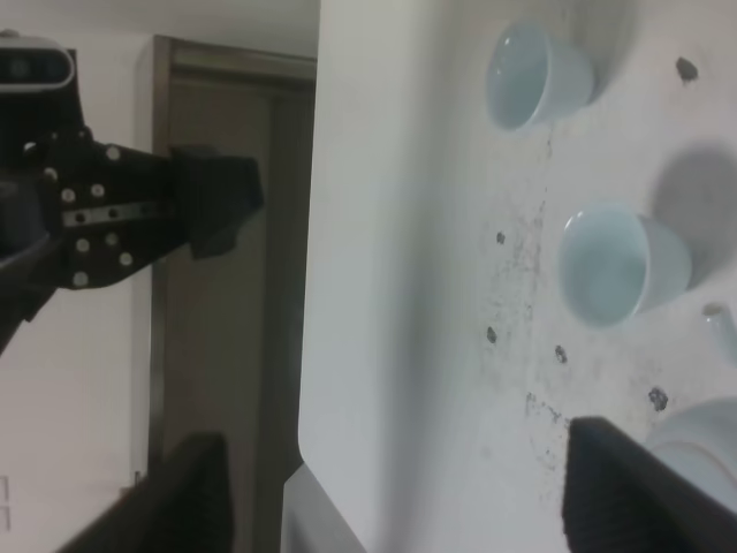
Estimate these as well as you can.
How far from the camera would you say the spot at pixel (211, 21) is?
Roughly 49.4 inches from the viewpoint.
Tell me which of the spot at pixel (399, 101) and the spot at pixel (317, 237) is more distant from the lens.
It would be the spot at pixel (317, 237).
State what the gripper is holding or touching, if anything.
The gripper doesn't appear to be holding or touching anything.
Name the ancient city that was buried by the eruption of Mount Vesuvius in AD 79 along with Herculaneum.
The city was Pompeii.
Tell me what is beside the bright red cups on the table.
The cups are pale bluish-white, not red; small dark bits lie near them.
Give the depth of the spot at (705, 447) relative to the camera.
It's about 8.1 inches away.
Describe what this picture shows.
A sideways view shows a white table with pale cups and small dark bits scattered on it, a black robotic device at the upper left, a doorway behind, and blurry dark gripper fingers at the bottom edge.
